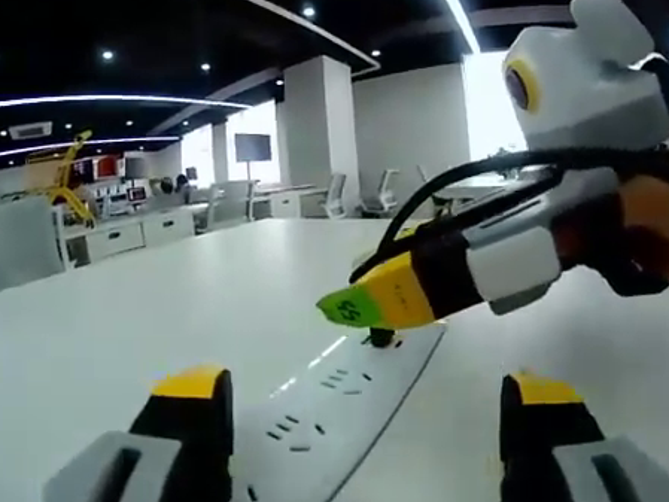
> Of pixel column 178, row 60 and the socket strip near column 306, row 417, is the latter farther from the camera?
Nope
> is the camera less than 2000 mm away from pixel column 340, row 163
Nope
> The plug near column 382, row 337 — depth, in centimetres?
That's 18.4 cm.
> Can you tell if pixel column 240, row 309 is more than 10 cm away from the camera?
Yep
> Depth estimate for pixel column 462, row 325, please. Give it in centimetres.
Close to 20.3 cm.
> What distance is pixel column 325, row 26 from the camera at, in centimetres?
Depth: 316.6 cm.
